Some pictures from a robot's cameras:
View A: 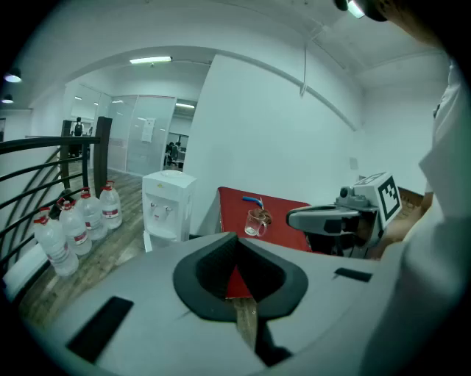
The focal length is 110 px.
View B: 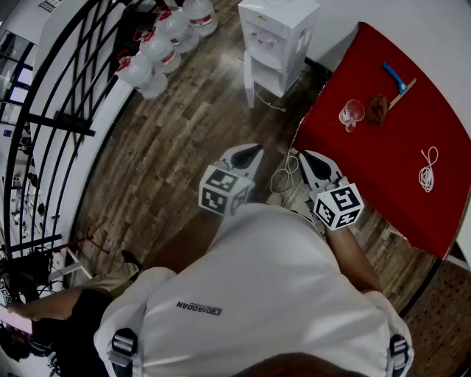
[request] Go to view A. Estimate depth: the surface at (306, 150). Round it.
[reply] 114 cm
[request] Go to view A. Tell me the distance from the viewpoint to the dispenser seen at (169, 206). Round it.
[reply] 64 cm
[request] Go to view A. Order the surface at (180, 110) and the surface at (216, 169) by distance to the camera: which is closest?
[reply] the surface at (216, 169)
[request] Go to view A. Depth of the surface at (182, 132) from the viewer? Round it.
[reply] 461 cm
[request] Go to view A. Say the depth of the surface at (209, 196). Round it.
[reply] 112 cm
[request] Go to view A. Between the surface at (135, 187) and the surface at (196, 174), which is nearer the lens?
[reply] the surface at (196, 174)
